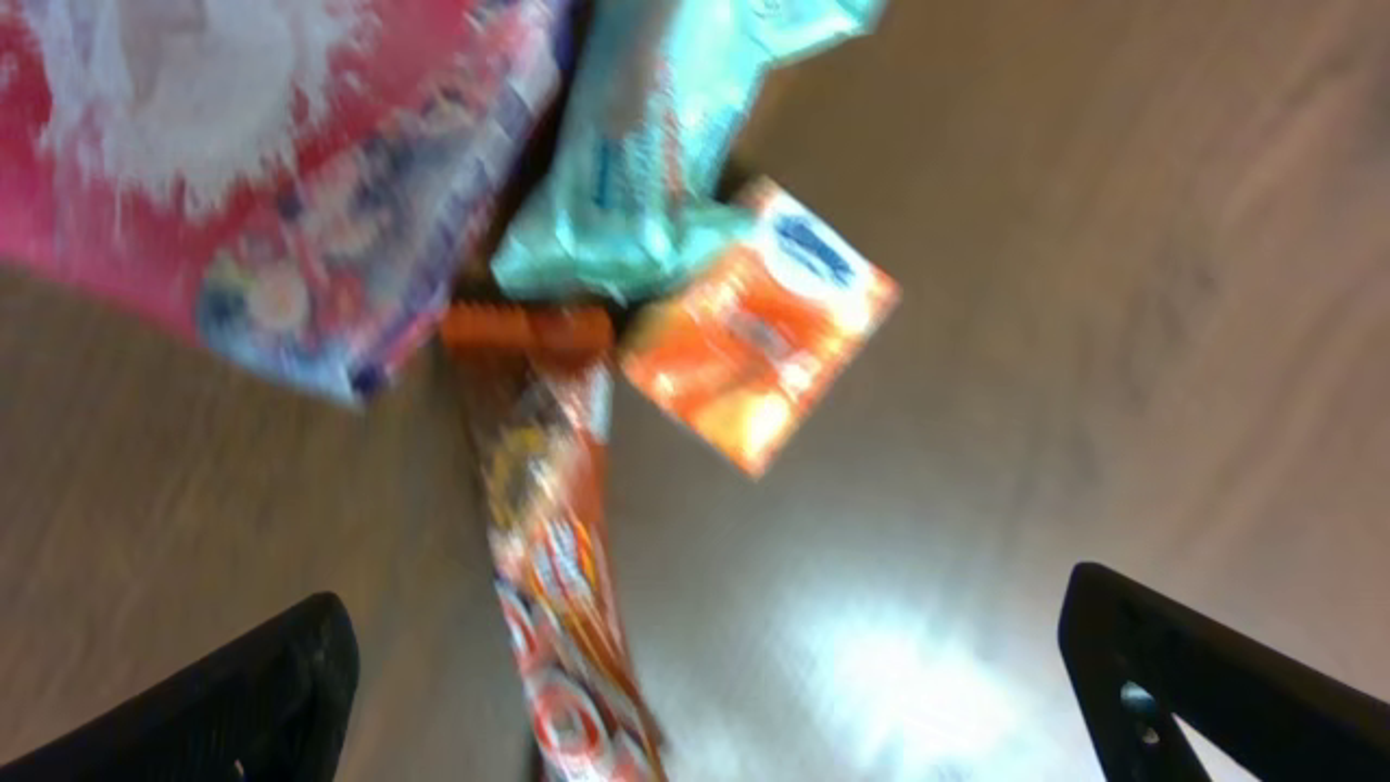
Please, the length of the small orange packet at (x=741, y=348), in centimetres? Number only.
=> 7.0
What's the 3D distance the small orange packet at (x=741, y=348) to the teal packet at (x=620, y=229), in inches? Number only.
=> 1.9
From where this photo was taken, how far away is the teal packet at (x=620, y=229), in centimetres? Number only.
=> 18.3
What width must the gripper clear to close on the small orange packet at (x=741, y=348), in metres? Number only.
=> 0.049
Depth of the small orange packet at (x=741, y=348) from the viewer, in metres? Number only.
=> 0.203
